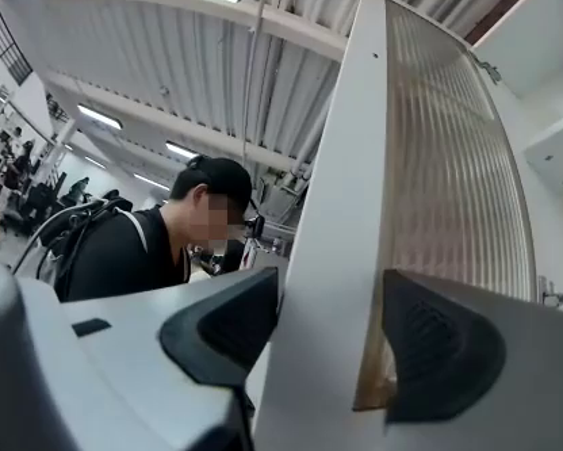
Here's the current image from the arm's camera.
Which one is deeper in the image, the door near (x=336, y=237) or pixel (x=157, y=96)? Pixel (x=157, y=96).
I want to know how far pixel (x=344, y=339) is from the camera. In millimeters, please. 97 millimeters.
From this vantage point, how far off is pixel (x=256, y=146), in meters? 2.945 meters.
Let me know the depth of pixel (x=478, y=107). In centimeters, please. 14.1 centimeters.
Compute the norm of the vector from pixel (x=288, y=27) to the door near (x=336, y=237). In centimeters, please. 148.6 centimeters.
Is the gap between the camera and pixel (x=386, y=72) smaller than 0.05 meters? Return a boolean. False
